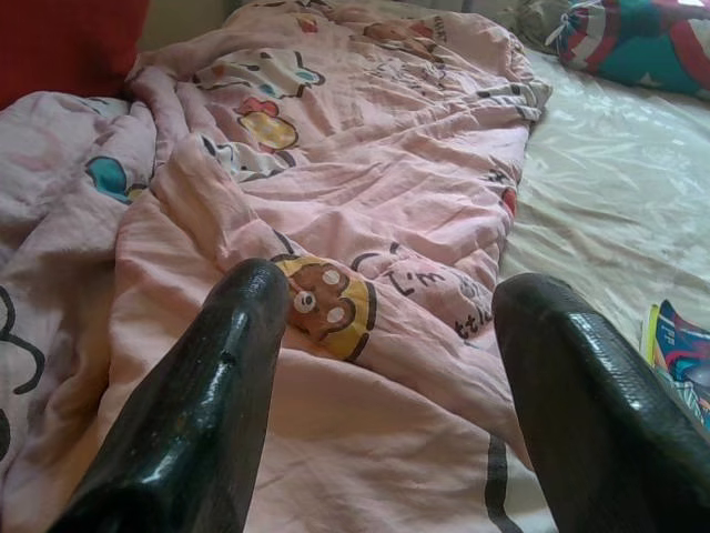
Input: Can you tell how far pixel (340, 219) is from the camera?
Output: 310 mm
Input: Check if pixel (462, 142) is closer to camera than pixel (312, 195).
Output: Nope
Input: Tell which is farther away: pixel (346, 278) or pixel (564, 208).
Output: Pixel (564, 208)
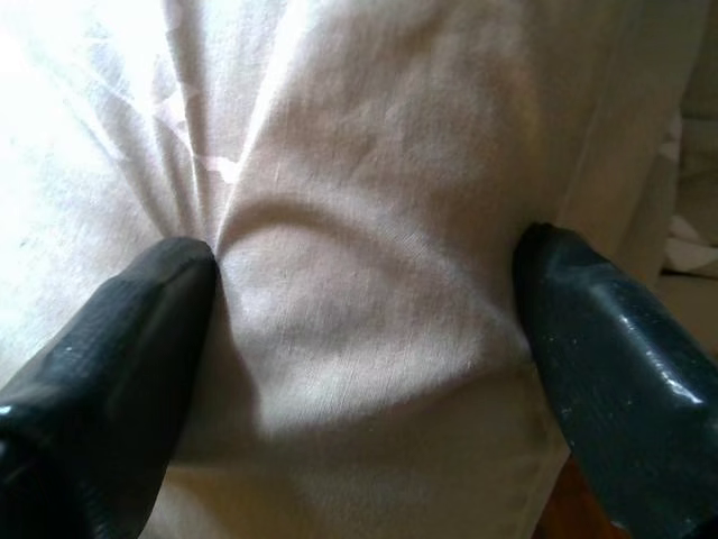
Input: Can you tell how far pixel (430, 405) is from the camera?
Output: 84 mm
